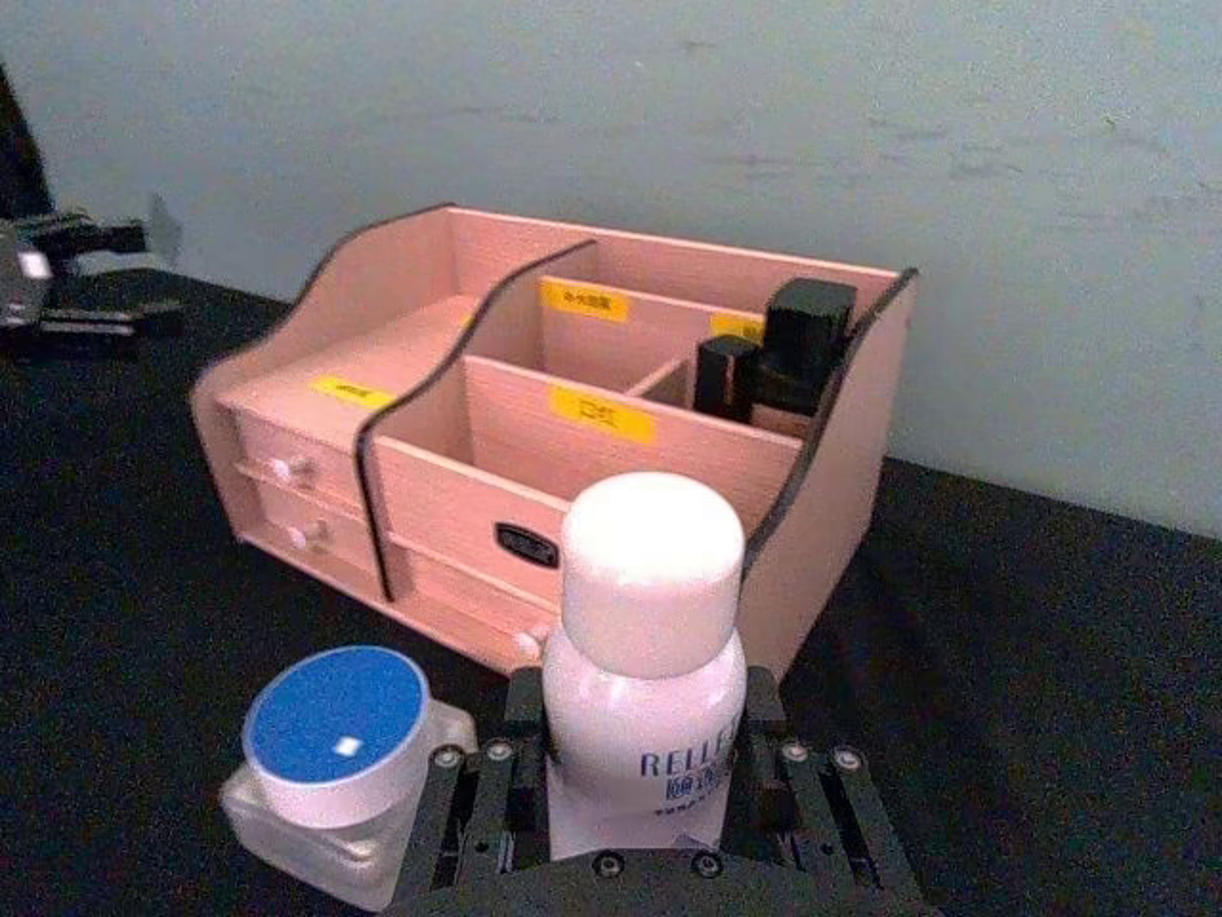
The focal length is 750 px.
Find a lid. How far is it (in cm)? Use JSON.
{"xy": [652, 549], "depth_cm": 12.5}
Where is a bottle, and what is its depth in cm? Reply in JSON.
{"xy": [642, 654], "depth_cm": 13.0}
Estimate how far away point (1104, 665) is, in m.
0.31
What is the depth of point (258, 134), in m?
0.65
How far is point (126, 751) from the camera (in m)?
0.28
